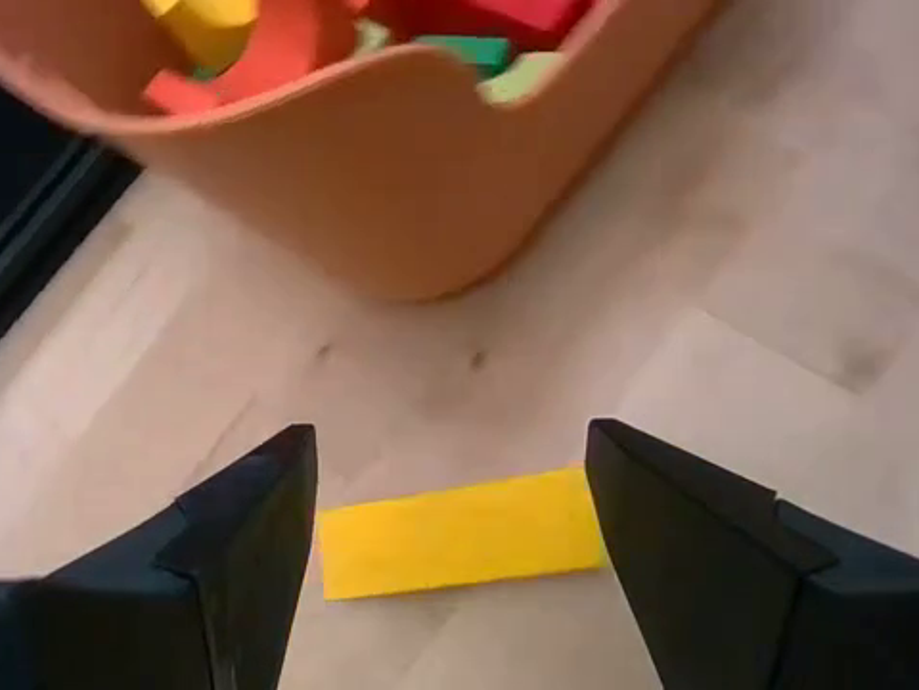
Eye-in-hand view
In this gripper-camera view, which is farther from the fingertips: the green block at (485, 54) or the yellow block at (502, 529)?
Answer: the green block
The green block at (485, 54) remains still. In the picture, must the orange bin at (399, 179) travel down or up to get to it?
Answer: up
To reach where the green block at (485, 54) sits, must the orange bin at (399, 179) move closer to the camera or farther from the camera?
Answer: farther
